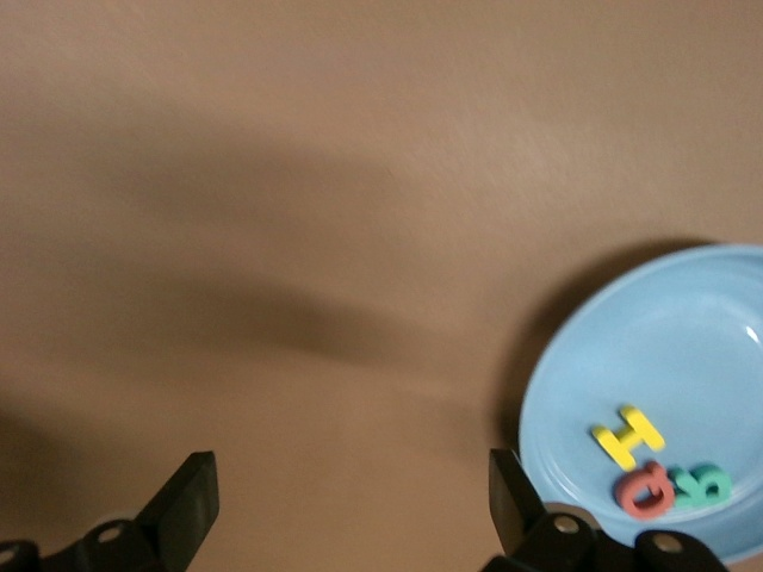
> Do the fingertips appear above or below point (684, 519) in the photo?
above
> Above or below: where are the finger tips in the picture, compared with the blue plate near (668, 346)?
below
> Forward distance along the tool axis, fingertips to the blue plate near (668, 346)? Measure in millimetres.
around 97mm
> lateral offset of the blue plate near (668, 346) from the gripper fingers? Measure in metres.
right 0.173m
